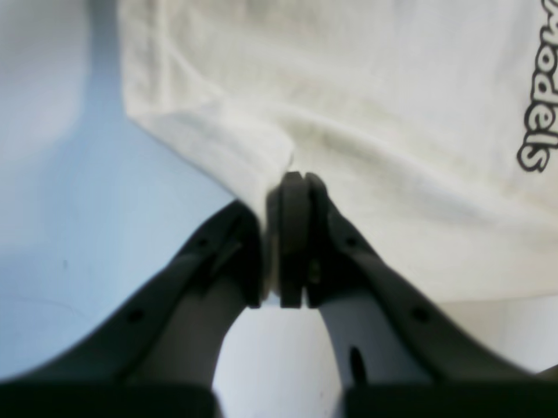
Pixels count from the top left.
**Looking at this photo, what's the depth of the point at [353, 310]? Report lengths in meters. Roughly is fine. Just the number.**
0.08

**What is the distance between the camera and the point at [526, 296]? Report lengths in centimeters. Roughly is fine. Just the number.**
22

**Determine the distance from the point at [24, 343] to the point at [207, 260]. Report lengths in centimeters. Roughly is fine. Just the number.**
12

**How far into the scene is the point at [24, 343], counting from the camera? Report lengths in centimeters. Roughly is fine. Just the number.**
14

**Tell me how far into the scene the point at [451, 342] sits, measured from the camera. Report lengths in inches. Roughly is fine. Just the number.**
2

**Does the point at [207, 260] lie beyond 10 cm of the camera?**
No.

